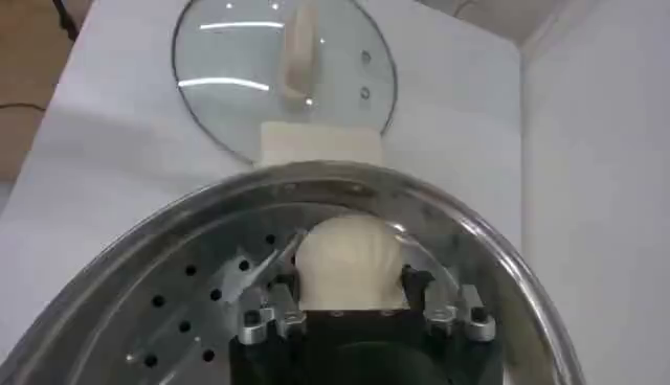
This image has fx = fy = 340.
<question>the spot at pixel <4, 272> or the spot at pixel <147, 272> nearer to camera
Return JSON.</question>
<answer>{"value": "spot at pixel <147, 272>"}</answer>
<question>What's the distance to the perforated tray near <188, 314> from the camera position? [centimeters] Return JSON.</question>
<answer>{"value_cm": 21.0}</answer>
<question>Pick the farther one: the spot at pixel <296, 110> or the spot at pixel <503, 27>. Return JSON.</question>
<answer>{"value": "spot at pixel <503, 27>"}</answer>
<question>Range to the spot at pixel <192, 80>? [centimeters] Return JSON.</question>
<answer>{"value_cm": 40.4}</answer>
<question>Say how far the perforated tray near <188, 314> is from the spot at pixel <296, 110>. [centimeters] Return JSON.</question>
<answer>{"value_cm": 29.0}</answer>
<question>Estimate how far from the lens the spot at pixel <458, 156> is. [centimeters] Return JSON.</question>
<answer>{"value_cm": 48.3}</answer>
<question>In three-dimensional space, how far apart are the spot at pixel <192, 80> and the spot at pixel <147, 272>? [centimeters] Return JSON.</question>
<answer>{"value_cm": 27.9}</answer>
